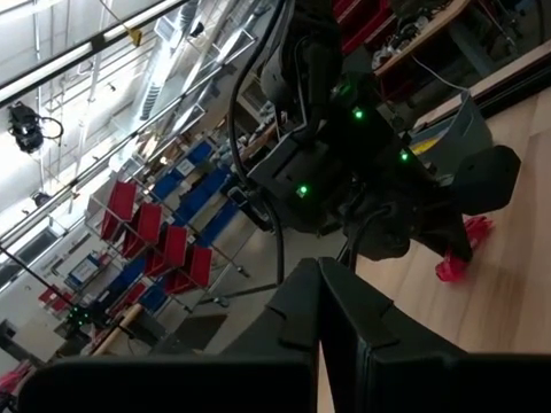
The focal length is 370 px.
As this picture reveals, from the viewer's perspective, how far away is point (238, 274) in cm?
433.7

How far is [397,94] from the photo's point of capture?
319.1 cm

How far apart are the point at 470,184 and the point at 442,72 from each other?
2.76m

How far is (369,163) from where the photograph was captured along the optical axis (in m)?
0.33

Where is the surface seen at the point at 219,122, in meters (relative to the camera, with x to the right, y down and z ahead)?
(-0.800, -1.216, 5.378)

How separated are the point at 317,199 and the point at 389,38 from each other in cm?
266.5

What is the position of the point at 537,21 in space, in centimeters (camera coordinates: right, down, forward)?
(210.2, -148.4, 294.0)

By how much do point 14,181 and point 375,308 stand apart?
5422 mm

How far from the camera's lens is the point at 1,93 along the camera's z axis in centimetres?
272.2

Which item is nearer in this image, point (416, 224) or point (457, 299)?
point (416, 224)

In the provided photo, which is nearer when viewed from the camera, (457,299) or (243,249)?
(457,299)

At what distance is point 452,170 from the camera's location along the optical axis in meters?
0.48

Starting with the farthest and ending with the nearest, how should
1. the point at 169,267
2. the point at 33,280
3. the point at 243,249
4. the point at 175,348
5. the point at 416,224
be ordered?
the point at 243,249 > the point at 33,280 > the point at 169,267 > the point at 175,348 > the point at 416,224

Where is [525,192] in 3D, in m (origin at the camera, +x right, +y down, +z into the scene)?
(0.269, -0.015, 0.395)

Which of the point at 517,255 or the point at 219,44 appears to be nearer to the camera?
the point at 517,255

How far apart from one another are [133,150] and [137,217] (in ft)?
6.08

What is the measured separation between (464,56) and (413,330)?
9.860 ft

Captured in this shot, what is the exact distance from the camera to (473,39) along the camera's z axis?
2.40 m

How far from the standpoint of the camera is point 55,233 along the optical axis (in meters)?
4.48

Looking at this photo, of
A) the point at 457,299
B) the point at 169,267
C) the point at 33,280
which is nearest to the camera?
the point at 457,299

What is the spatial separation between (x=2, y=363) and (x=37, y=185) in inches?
87.24

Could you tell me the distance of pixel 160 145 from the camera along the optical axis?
16.935 ft

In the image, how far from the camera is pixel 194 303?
4.56 metres
